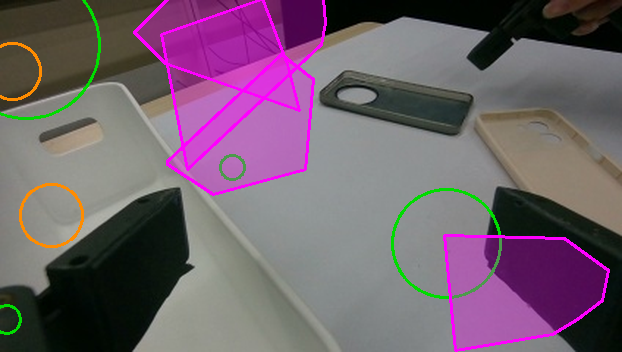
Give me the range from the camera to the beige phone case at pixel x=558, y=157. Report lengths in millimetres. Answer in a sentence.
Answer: The camera sees the beige phone case at pixel x=558, y=157 at a depth of 290mm.
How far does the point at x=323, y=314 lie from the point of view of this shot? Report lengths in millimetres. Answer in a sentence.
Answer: From the viewpoint of this photo, the point at x=323, y=314 is 194mm away.
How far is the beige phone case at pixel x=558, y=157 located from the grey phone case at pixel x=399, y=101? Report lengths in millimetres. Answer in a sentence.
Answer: Measured point to point, the beige phone case at pixel x=558, y=157 and the grey phone case at pixel x=399, y=101 are 167mm apart.
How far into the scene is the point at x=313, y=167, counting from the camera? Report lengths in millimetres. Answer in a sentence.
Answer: By my estimate, the point at x=313, y=167 is 304mm from the camera.
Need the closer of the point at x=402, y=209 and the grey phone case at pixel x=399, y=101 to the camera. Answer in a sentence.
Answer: When the point at x=402, y=209 and the grey phone case at pixel x=399, y=101 are compared by distance to the camera, the closer is the point at x=402, y=209.
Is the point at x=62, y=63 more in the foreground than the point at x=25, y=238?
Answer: nope
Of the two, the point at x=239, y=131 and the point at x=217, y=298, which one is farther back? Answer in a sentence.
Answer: In this photo, of the point at x=239, y=131 and the point at x=217, y=298, the more distant one is the point at x=239, y=131.
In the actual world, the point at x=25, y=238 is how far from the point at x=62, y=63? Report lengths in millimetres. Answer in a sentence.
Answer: The estimated distance from the point at x=62, y=63 to the point at x=25, y=238 is 1480mm.
